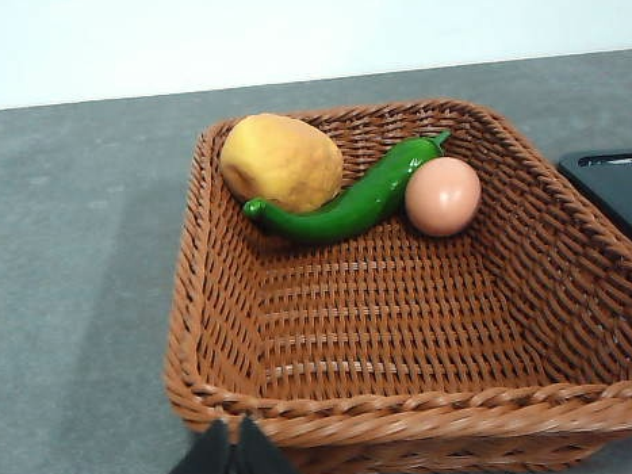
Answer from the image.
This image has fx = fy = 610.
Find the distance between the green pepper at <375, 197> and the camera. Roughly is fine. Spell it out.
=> Thirty-eight centimetres.
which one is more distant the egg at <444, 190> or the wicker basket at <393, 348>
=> The egg.
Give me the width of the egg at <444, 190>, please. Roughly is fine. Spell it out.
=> Four centimetres.
